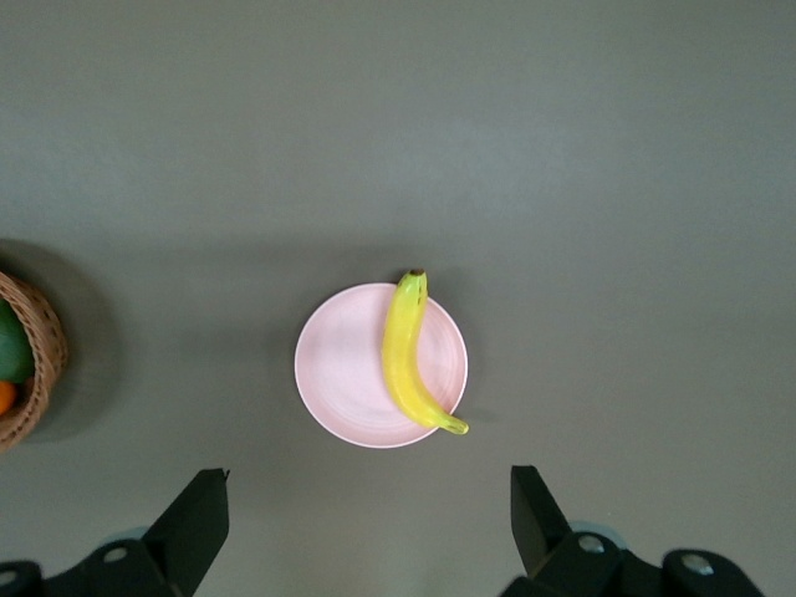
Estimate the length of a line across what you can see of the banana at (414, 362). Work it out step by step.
Real span: about 16.5 cm
Edges: (395, 291), (433, 427)
Span in pixels = sqrt((433 - 395)^2 + (427 - 291)^2) = 141 px
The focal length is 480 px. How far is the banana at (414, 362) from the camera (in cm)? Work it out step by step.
Distance from the camera = focal length * real span / span in pixels = 480 * 16.5 / 141 = 56.2 cm
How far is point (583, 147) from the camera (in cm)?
52.3
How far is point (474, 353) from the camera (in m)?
0.573
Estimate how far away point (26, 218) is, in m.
0.541
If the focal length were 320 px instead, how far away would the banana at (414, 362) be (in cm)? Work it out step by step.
Distance from the camera = focal length * real span / span in pixels = 320 * 16.5 / 141 = 37.4 cm
